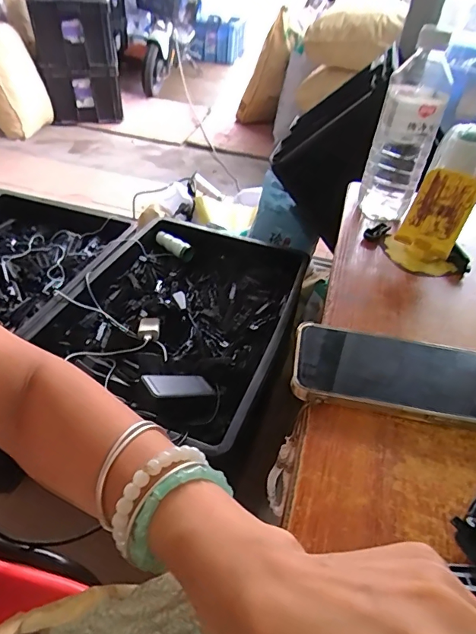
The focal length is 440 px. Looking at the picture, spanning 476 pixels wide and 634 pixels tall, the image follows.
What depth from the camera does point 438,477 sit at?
0.296 m

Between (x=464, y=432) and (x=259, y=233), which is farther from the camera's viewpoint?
(x=259, y=233)

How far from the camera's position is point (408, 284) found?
1.559ft

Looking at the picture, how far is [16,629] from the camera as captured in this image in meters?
0.200

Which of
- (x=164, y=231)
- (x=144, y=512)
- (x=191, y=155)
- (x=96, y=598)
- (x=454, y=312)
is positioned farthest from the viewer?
(x=191, y=155)

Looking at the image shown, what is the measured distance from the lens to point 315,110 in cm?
112.0

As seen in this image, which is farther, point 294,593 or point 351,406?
point 351,406

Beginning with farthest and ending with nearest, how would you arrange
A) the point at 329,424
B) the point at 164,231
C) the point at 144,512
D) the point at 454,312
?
1. the point at 164,231
2. the point at 454,312
3. the point at 329,424
4. the point at 144,512

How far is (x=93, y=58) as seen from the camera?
2319 mm

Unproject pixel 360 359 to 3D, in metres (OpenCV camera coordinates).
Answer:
(0.098, 0.034, 0.349)

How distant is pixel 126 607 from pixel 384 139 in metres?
0.533

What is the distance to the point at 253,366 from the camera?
802 millimetres

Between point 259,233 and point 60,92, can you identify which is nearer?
point 259,233

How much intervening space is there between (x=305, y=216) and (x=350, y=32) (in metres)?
0.923

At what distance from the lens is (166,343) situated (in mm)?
843

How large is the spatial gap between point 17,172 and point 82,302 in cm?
152.5

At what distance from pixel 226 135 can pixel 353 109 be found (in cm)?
192.9

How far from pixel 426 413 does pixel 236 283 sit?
2.498 feet

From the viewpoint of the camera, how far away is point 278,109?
2545 millimetres

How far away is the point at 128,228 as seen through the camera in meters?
1.075

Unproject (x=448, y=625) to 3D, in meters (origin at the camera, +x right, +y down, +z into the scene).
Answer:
(0.062, 0.092, 0.129)

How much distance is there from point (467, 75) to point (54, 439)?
6.688 ft

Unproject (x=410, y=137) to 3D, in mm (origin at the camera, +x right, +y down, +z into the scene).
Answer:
(205, -213, 516)
